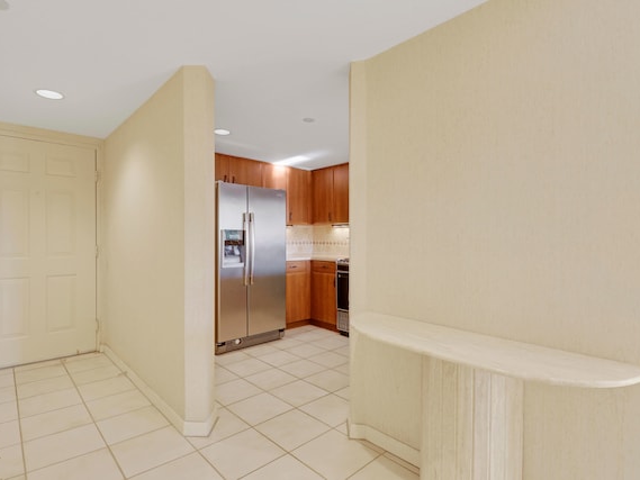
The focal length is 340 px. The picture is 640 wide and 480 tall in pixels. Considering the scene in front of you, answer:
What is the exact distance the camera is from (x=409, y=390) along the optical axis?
1935 mm

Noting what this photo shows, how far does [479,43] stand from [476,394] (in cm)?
159

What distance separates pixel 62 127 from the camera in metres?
3.38

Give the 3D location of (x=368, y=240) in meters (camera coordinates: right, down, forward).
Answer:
(0.30, 0.00, 2.16)

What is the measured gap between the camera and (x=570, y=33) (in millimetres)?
1406

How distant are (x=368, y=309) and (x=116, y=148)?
3.02 meters

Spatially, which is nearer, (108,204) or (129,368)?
(129,368)

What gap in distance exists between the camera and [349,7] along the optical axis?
167cm

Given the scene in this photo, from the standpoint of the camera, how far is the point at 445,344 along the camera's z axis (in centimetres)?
143

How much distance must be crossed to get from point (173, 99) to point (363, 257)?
1681 millimetres

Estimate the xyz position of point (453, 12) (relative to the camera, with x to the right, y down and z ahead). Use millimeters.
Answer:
(661, -1126, 1715)

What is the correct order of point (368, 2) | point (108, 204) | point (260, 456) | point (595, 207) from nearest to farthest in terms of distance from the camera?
point (595, 207)
point (368, 2)
point (260, 456)
point (108, 204)

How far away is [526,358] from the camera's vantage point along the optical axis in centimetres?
129

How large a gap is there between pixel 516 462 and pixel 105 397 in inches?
112

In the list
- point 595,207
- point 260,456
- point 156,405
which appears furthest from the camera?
point 156,405

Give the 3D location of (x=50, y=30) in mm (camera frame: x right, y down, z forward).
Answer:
(-1474, -1141, 1824)

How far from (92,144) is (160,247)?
2.12 m

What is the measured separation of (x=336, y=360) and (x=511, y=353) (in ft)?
7.97

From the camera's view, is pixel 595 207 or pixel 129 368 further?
pixel 129 368

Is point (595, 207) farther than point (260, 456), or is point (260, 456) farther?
point (260, 456)

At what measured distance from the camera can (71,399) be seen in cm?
264

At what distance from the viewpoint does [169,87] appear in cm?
239

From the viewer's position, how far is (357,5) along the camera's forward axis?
1653 mm
